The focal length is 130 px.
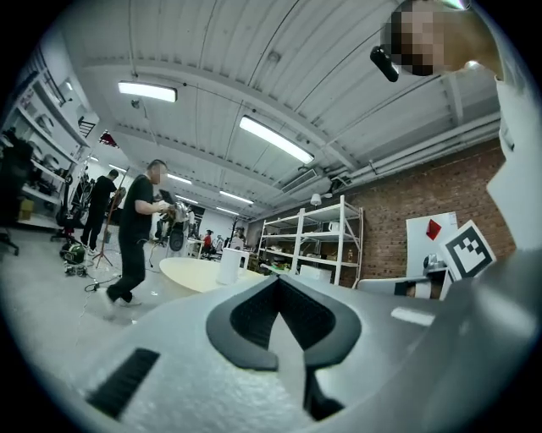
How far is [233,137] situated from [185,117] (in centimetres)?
100.9

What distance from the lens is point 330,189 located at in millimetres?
2165

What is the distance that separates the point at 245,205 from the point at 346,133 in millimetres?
4683

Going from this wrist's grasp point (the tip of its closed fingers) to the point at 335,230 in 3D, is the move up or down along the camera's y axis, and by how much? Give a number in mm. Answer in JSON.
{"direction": "down", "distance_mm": 201}

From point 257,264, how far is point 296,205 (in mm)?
2193

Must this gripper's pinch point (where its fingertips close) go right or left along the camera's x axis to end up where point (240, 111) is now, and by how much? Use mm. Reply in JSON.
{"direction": "left", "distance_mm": 532}

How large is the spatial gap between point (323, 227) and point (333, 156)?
1509 mm

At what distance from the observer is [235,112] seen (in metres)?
1.674

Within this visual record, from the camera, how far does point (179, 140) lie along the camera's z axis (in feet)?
7.699

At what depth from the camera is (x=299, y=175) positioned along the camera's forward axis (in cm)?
300.4

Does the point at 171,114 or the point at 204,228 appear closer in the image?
the point at 171,114

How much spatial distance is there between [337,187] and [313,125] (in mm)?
1326

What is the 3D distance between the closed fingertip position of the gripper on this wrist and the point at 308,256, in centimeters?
218.3

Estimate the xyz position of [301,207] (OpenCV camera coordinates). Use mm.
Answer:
(812, -245, 3733)

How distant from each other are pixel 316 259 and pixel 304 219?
43.05 inches

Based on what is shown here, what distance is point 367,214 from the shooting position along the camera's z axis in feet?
6.464

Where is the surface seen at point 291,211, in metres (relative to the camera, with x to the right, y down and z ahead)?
(0.576, -0.162, 4.234)

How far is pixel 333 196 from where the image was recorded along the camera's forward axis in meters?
2.803

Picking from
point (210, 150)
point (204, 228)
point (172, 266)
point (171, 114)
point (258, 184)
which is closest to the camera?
point (172, 266)

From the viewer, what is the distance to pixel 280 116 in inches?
56.79

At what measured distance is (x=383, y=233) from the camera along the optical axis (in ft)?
5.401

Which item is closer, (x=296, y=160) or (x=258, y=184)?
(x=296, y=160)

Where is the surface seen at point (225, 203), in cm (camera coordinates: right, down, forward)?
(-217.7, -55.8, 548.9)

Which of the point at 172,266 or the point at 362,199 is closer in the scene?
the point at 172,266

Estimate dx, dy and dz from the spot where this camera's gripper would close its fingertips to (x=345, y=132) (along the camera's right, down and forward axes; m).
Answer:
(1.032, -1.290, 1.441)

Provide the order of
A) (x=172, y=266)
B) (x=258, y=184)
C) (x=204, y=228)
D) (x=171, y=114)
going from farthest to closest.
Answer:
(x=204, y=228) → (x=258, y=184) → (x=171, y=114) → (x=172, y=266)

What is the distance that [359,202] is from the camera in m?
2.179
